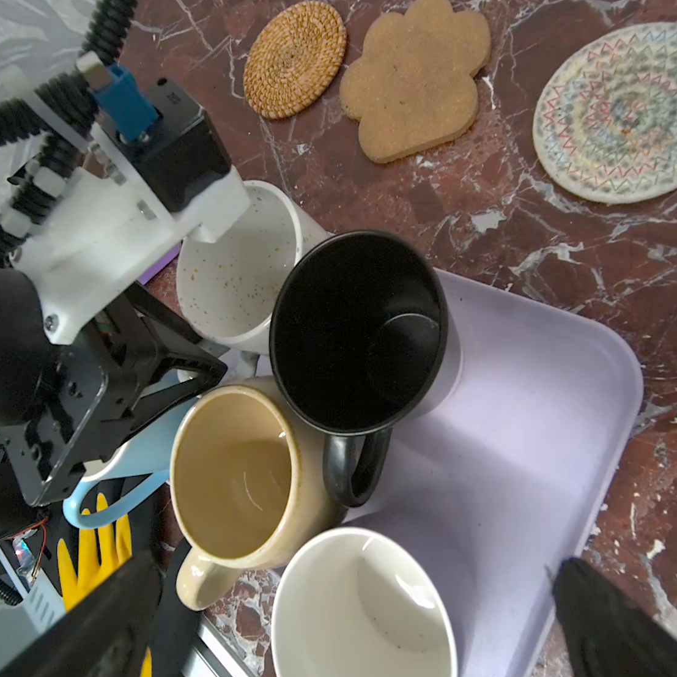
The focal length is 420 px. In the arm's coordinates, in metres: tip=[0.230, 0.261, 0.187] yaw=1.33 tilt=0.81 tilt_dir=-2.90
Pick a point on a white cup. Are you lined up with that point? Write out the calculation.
White cup: pixel (362, 633)
Where the gripper would land if lowered straight down: (473, 492)
Offset right in the image ≈ -0.065 m
Offset up in the image ≈ -0.072 m
Image right, in the arm's axes = (cos(yaw), sin(yaw)) = (cos(1.33), sin(1.33)) = (0.238, 0.971)
Image up, in the arm's axes = (-sin(yaw), cos(yaw)) = (-0.971, 0.238)
Move = offset right * image right + offset up * image up = -0.065 * (0.238, 0.971) + (-0.072) * (-0.971, 0.238) = (0.054, -0.080) m
Goal = tip + move = (0.230, 0.261) + (0.054, -0.080) = (0.284, 0.181) m
Distance to move = sqrt(0.054^2 + (-0.080)^2) = 0.097 m
Lined up (within 0.02 m)? 0.097 >= 0.02, so no
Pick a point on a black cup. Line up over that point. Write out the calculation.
Black cup: pixel (374, 281)
Where the gripper would land if lowered straight down: (473, 492)
Offset right in the image ≈ -0.034 m
Offset up in the image ≈ 0.109 m
Image right, in the arm's axes = (cos(yaw), sin(yaw)) = (cos(1.33), sin(1.33)) = (0.238, 0.971)
Image up, in the arm's axes = (-sin(yaw), cos(yaw)) = (-0.971, 0.238)
Move = offset right * image right + offset up * image up = -0.034 * (0.238, 0.971) + 0.109 * (-0.971, 0.238) = (-0.114, -0.007) m
Goal = tip + move = (0.230, 0.261) + (-0.114, -0.007) = (0.116, 0.254) m
Distance to move = sqrt((-0.114)^2 + (-0.007)^2) = 0.114 m
Already lined up (within 0.02 m)? 0.114 >= 0.02, so no
